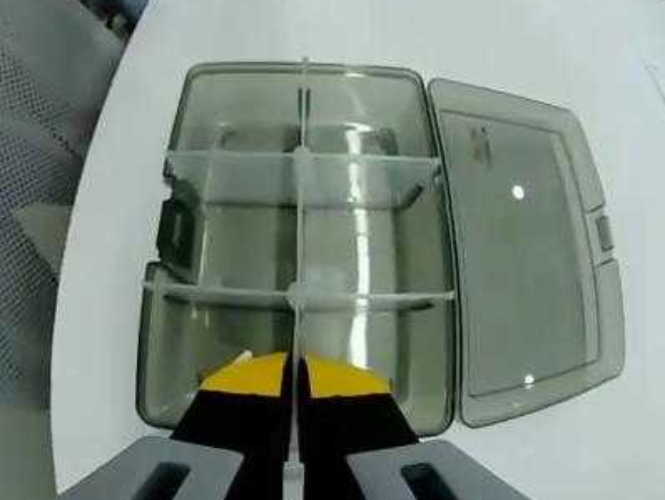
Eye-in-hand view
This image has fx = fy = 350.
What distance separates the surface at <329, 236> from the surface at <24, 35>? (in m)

0.229 m.

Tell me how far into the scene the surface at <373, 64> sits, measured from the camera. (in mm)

208 mm.

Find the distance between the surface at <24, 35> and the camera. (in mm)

125 mm.

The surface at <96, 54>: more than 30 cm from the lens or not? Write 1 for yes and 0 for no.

0

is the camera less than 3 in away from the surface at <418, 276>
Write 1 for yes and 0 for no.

0

